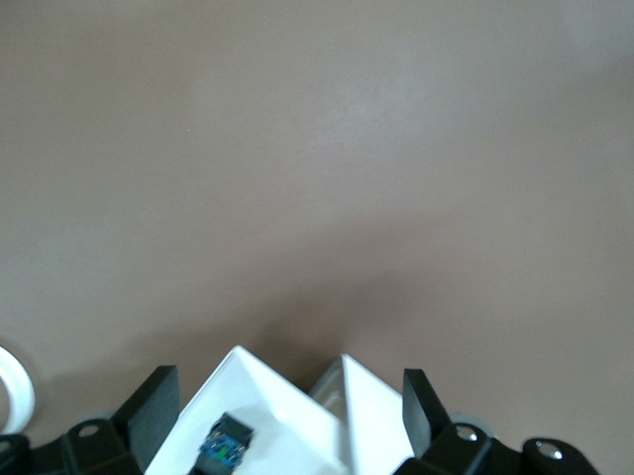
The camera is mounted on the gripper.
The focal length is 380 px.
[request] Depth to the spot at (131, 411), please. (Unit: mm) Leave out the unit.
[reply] 117
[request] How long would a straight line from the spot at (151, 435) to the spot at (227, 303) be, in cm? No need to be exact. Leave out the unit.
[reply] 37
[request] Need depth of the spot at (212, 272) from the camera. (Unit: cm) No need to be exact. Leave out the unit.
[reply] 49
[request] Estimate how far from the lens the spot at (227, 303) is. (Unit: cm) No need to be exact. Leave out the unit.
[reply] 49
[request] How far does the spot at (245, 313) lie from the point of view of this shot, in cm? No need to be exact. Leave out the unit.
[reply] 49
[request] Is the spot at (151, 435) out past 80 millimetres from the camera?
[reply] Yes
